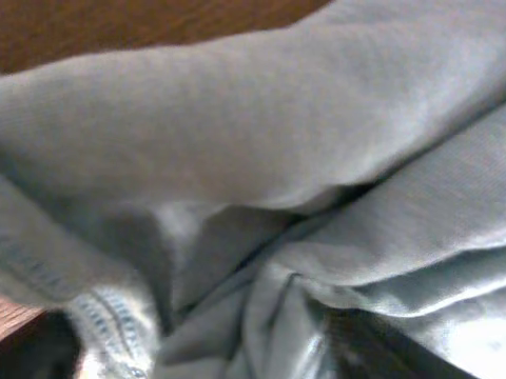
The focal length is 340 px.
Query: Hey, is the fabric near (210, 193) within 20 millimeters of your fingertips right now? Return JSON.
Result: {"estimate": false}
